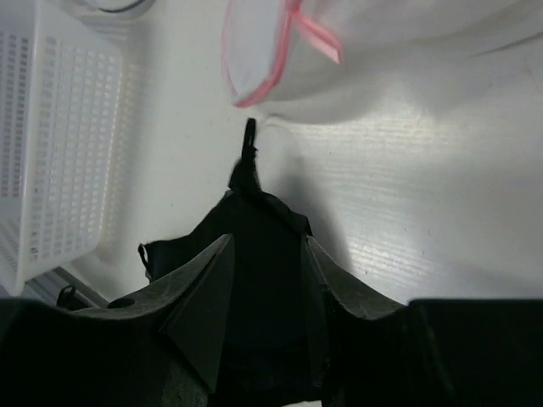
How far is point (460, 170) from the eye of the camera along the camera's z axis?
7.69 inches

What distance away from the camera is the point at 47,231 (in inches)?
15.19

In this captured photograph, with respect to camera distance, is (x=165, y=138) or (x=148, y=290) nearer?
(x=148, y=290)

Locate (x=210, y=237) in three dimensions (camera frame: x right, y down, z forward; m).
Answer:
(-0.062, 0.033, 0.304)

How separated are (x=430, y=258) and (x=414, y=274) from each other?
0.015m

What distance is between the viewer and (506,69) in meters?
0.180

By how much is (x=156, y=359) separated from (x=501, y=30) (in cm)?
22.4

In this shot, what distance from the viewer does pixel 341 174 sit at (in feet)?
0.793

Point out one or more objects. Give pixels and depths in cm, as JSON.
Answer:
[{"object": "bag", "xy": [254, 51], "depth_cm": 28.6}, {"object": "bra", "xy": [263, 215], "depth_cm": 27.4}]

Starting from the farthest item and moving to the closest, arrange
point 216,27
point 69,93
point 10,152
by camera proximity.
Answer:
1. point 10,152
2. point 69,93
3. point 216,27

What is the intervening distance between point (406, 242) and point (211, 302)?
152mm

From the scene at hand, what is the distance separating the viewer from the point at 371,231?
0.230 meters

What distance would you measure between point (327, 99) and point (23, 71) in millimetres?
504

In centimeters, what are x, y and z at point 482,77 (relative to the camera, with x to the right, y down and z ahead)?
(11.5, -7.0, 18.6)

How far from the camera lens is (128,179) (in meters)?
0.417

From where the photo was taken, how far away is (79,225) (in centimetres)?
42.2

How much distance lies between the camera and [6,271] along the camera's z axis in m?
0.416

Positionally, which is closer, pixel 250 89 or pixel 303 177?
pixel 303 177
